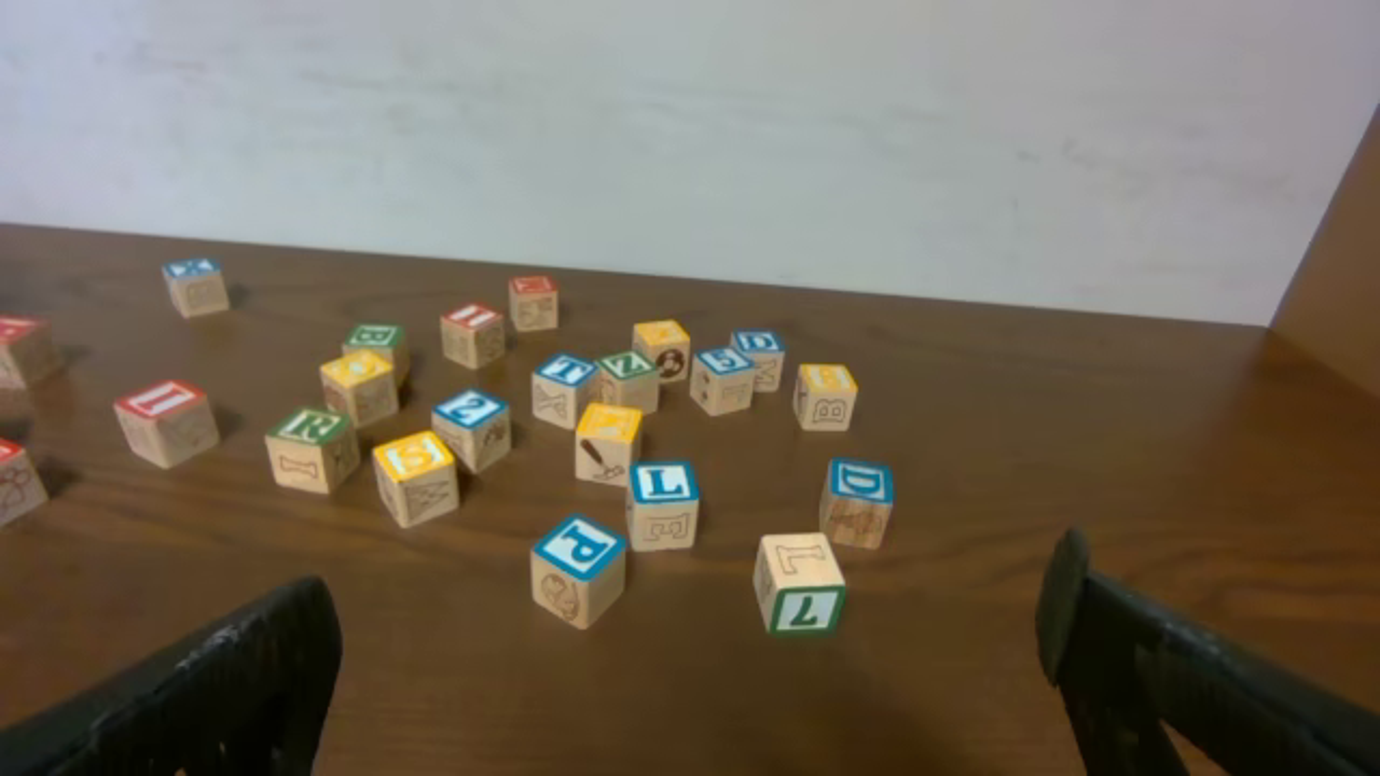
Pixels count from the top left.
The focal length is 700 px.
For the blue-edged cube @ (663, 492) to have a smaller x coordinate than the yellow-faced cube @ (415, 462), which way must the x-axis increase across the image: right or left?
Left
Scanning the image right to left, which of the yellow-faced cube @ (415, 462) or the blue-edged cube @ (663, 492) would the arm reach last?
The yellow-faced cube
